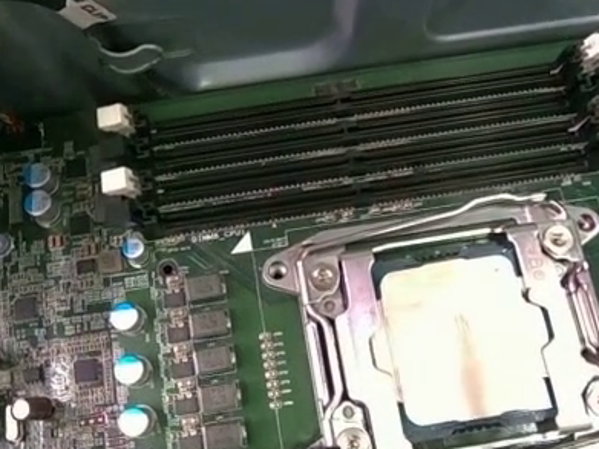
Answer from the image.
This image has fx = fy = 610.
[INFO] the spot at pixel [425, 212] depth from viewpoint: 18.5 cm
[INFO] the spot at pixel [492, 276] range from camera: 17.3 cm
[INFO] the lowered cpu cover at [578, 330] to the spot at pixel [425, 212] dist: 5.4 cm
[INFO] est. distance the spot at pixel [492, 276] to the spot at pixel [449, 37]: 7.8 cm
